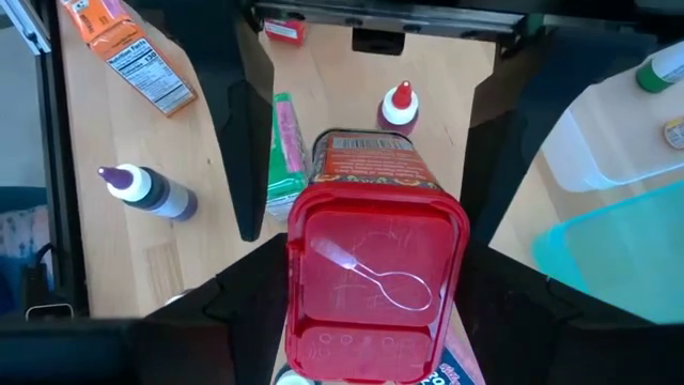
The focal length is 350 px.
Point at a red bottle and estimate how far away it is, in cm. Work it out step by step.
Location: (398, 108)
Endpoints: (381, 101), (418, 110)
Apparent size = √((418 - 381)² + (110 - 101)²) = 38 px
True size ≈ 3.0 cm
Depth = focal length × true size / apparent size = 350 × 3.0 / 38 = 27.6 cm
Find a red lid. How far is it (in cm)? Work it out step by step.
Location: (367, 311)
Endpoints: (291, 281), (454, 284)
Apparent size = √((454 - 291)² + (284 - 281)²) = 163 px
True size ≈ 4.4 cm
Depth = focal length × true size / apparent size = 350 × 4.4 / 163 = 9.4 cm
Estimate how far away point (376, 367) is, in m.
0.101
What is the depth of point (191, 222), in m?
0.354
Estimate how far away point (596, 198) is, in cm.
34.7
